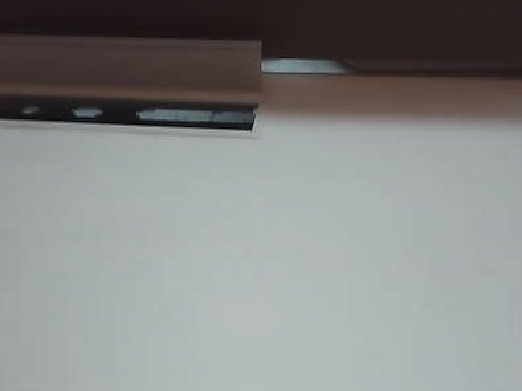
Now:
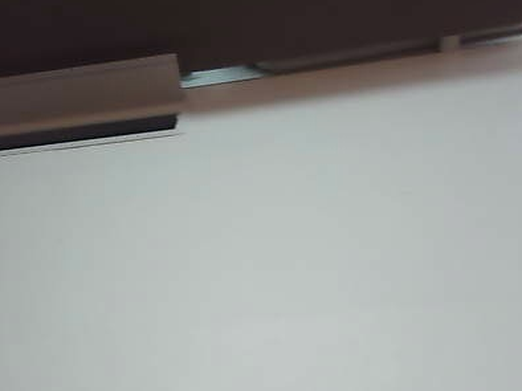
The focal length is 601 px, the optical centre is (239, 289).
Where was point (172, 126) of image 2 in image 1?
[249, 127]
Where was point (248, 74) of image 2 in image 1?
[331, 68]
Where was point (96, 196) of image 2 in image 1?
[170, 205]
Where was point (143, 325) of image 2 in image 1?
[219, 384]
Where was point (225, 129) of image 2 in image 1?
[304, 140]
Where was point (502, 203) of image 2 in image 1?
out of view
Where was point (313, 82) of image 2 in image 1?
[398, 93]
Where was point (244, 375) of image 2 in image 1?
out of view
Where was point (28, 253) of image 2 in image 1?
[103, 267]
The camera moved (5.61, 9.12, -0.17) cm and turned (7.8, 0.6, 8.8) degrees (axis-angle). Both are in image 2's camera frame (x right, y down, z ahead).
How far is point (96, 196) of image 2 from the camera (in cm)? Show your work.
Match in image 1: (170, 205)
Lens distortion: small
Corrected for the turn = (170, 205) rotated by (-7.8, -0.6, -8.8) degrees = (159, 299)
Parallax in y = 299 - 196 = 103 px
Pixels from centre = 299 - 289 = 10 px
Depth = (focal length · move down - pixels from centre · move ahead) / parallax = (601 · 9.12 - 10 · (-0.17)) / 103 = (5481.12 - (-1.7)) / 103 = 5482.82 / 103 = 53.2 cm
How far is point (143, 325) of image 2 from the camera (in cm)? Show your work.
Match in image 1: (219, 384)
Lens distortion: small
Corrected for the turn = (219, 384) rotated by (-7.8, -0.6, -8.8) degrees = (234, 472)
Parallax in y = 472 - 325 = 147 px
Pixels from centre = 472 - 289 = 183 px
Depth = (focal length · move down - pixels from centre · move ahead) / parallax = (601 · 9.12 - 183 · (-0.17)) / 147 = (5481.12 - (-31.11)) / 147 = 5512.23 / 147 = 37.5 cm
